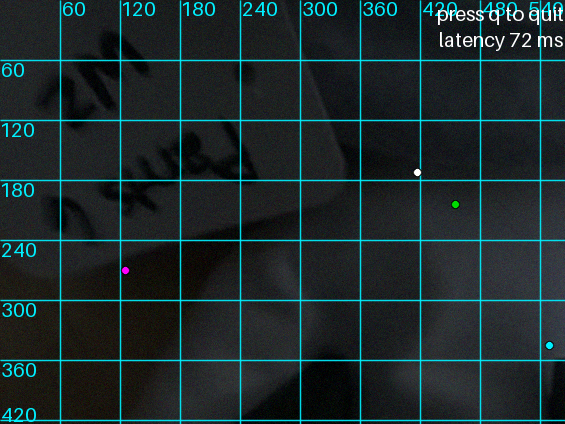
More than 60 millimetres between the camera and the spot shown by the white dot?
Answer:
Yes.
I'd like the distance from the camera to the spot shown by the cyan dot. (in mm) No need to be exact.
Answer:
99 millimetres.
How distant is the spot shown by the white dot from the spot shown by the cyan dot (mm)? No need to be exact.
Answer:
36 millimetres.
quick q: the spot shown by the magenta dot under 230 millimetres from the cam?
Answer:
Yes.
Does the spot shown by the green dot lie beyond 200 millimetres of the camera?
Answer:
No.
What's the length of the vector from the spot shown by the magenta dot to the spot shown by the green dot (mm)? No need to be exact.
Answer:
49 millimetres.
